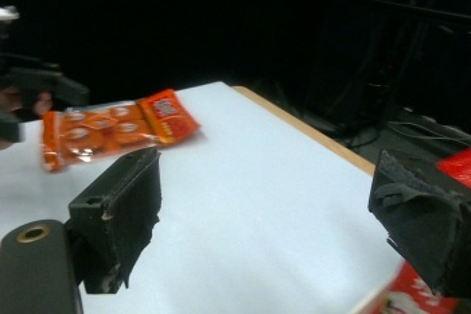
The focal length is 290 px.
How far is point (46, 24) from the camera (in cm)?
101.3
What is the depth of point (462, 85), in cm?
176.0
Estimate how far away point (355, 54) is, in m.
1.45
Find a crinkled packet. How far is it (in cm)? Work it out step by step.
Pixel: (93, 132)
Edge pixels: (42, 143), (185, 110)
Apparent size = √((185 - 42)² + (143 - 110)²) = 147 px
True size ≈ 25.6 cm
Depth = focal length × true size / apparent size = 290 × 25.6 / 147 = 50.5 cm
